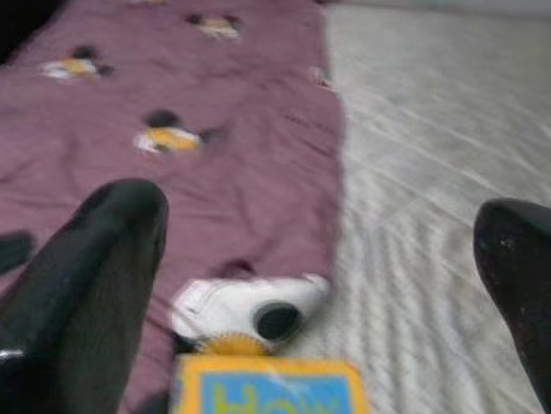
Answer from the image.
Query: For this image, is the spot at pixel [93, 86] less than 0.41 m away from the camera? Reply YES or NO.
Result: NO
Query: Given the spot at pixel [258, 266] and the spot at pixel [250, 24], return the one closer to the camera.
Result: The spot at pixel [258, 266]
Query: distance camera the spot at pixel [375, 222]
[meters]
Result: 0.641 m
